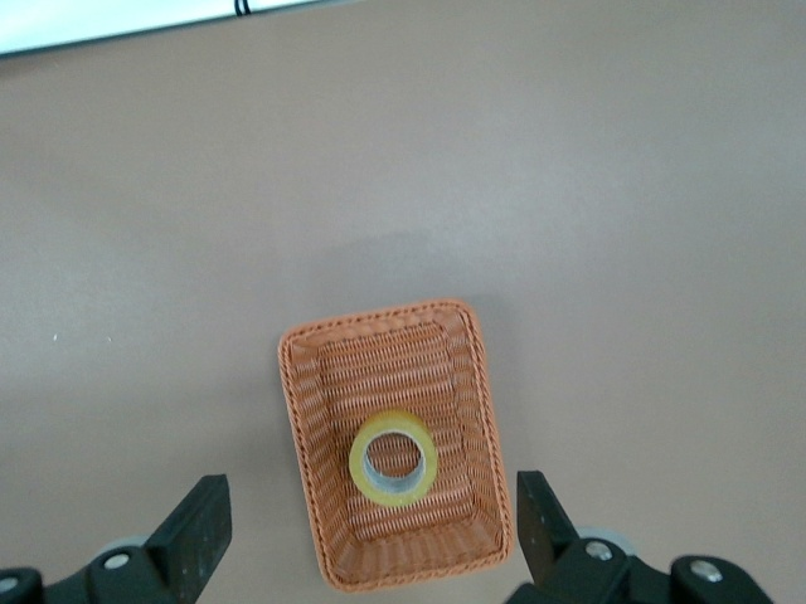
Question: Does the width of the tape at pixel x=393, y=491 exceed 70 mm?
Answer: Yep.

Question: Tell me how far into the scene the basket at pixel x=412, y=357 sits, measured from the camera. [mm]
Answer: 647 mm.

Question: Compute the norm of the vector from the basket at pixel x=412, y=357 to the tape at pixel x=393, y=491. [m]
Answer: 0.171 m.

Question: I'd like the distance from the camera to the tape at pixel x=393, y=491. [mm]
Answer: 616 mm.

